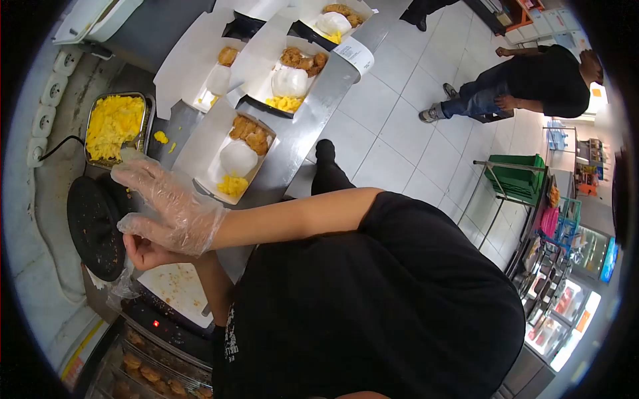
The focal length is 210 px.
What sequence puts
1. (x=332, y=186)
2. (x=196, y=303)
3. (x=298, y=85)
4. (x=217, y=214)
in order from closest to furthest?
(x=217, y=214)
(x=298, y=85)
(x=196, y=303)
(x=332, y=186)

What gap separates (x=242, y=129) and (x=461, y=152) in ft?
6.117

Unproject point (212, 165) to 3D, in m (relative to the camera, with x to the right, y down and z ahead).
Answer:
(-0.252, -0.080, 0.442)

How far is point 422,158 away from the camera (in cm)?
143.4

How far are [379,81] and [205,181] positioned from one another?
1.353m

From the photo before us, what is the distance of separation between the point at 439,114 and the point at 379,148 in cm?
60.0

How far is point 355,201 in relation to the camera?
10.33 inches

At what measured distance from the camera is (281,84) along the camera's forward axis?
1.308 ft

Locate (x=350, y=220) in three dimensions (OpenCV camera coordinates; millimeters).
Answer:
(43, 29, 261)

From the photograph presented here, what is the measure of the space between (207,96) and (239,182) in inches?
9.93

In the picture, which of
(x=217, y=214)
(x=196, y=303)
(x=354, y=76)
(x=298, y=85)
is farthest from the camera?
(x=196, y=303)

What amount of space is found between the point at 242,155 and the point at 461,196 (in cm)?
193.4

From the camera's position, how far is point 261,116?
0.450 metres

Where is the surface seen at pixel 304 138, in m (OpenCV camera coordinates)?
(-0.030, -0.145, 0.475)

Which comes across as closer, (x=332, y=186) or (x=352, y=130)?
(x=332, y=186)

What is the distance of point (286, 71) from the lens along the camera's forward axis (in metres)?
0.386

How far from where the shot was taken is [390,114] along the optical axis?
131.4 centimetres

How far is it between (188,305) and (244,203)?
0.405m

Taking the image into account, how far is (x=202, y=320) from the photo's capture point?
509 mm

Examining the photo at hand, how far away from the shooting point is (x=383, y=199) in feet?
0.879

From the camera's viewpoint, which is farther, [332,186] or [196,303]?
[332,186]

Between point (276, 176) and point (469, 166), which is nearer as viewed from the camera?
point (276, 176)

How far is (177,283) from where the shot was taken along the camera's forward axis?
476mm
